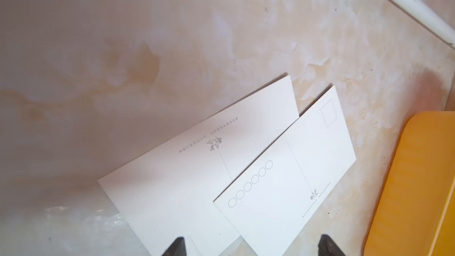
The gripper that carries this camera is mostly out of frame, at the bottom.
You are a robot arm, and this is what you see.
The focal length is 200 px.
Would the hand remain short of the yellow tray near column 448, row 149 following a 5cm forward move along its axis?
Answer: Yes.
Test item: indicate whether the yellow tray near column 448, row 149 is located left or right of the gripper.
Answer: That's right.
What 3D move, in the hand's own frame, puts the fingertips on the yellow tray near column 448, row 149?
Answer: The gripper should go 21.1cm to the right, 2.3cm down and 11.8cm forward.
